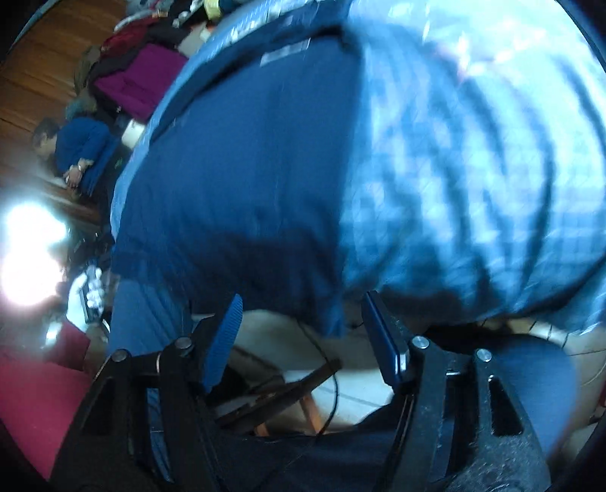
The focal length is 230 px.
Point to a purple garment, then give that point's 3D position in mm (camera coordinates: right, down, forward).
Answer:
[140, 80], at (-971, -959, 841)

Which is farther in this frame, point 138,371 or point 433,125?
point 433,125

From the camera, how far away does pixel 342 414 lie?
0.694 metres

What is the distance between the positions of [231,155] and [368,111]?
0.115 meters

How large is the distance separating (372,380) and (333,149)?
80.1 centimetres

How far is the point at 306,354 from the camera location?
32.76 inches

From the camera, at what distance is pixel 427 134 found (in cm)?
9.9

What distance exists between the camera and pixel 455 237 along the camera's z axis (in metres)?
0.099

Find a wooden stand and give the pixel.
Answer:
(288, 394)

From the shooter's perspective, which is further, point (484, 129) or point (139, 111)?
point (139, 111)

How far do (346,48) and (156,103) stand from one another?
4.550 feet

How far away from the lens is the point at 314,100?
0.482 ft

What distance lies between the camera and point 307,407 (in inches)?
27.76

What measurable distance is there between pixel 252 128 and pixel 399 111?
121 mm

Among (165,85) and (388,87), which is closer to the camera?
(388,87)

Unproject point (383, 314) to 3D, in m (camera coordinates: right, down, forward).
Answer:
(0.032, 0.029, 0.089)

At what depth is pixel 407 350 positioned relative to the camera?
6.9 centimetres

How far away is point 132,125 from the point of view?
89.1 centimetres

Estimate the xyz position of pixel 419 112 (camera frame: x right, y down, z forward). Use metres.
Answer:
(0.063, -0.072, 0.102)
